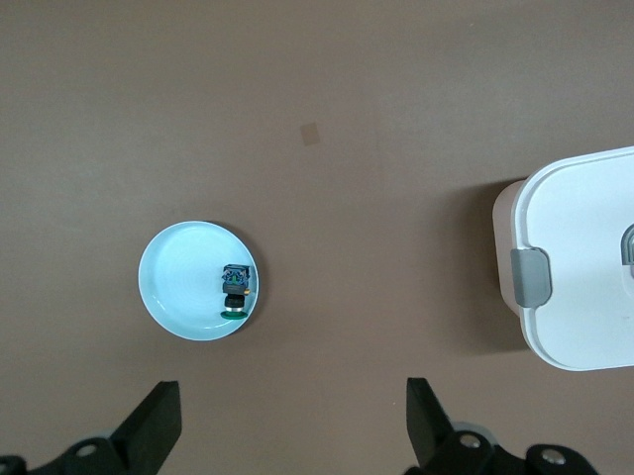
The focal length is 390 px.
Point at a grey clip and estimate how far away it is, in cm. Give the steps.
Location: (531, 277)
Endpoints: (529, 248), (534, 308)
Size in pixels = sqrt((534 - 529)**2 + (308 - 248)**2) = 60 px
True size ~ 6.6 cm
Depth = focal length * true size / size in pixels = 390 * 6.6 / 60 = 42.9 cm
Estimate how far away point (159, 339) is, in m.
0.613
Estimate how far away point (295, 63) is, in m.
0.543
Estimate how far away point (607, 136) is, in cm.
53.1
